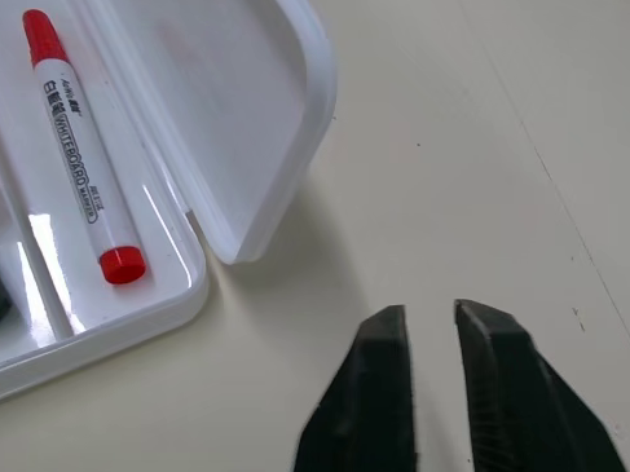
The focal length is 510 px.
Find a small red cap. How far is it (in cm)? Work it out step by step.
Pixel: (123, 265)
Edge pixels: (117, 247), (129, 283)
Size in the image = √((129 - 117)² + (283 - 247)²) = 38 px
Real size ≈ 1.2 cm
Distance from the camera = focal length × real size / size in the image = 510 × 1.2 / 38 = 16.1 cm
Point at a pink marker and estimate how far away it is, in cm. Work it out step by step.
Pixel: (109, 224)
Edge pixels: (62, 152), (100, 139)
Size in the image = √((100 - 62)² + (152 - 139)²) = 40 px
Real size ≈ 1.4 cm
Distance from the camera = focal length × real size / size in the image = 510 × 1.4 / 40 = 17.9 cm
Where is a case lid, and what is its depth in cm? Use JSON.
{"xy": [236, 34], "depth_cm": 13.7}
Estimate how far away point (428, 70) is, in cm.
26.8
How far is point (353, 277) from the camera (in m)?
0.20
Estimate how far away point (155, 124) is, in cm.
19.3
